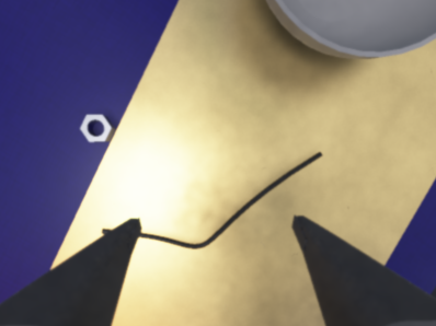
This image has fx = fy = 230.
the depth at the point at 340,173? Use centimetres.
About 20 cm.

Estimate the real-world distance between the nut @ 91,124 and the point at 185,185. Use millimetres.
About 85 mm.

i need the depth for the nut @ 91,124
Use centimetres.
About 18 cm.

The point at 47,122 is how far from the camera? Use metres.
About 0.18 m.

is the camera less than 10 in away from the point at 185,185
Yes.

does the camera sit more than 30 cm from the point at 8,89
No.

